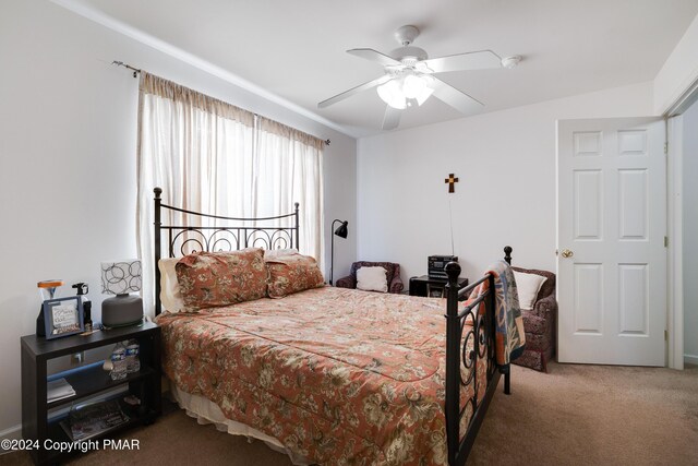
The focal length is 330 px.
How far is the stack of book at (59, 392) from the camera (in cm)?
173.9
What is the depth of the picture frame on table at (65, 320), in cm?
186.0
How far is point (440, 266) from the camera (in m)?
4.004
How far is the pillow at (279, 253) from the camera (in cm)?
321.1
